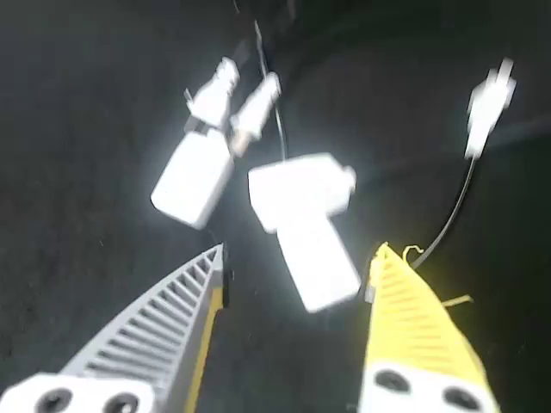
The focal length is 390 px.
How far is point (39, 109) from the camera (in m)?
0.277
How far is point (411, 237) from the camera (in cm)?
21.5
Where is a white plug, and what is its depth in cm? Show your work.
Pixel: (491, 96)
Endpoints: (470, 99), (499, 115)
Size in the image = sqrt((499 - 470)**2 + (115 - 99)**2) = 33 px
True size ~ 1.9 cm
Distance = focal length * true size / size in the image = 390 * 1.9 / 33 = 22.5 cm
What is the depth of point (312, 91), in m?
0.247
